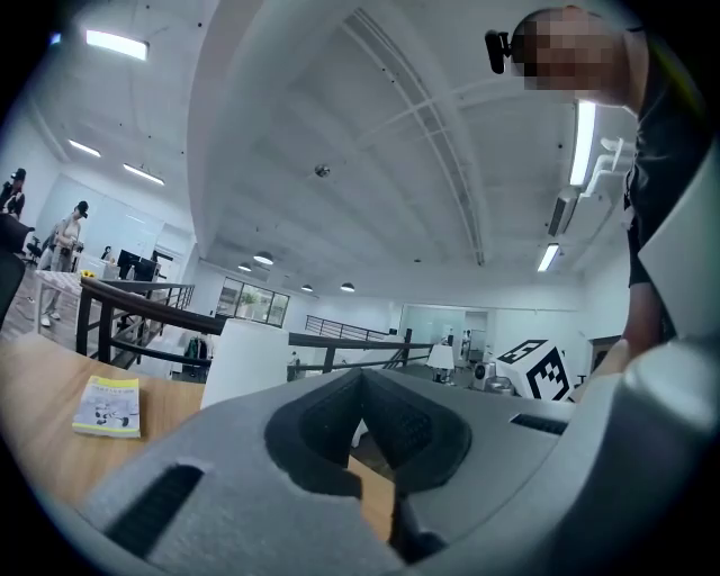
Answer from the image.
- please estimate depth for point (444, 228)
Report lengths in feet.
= 12.3
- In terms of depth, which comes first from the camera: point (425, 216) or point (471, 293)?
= point (425, 216)
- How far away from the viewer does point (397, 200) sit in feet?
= 10.8
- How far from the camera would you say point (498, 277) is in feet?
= 14.0
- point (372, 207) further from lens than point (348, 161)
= Yes
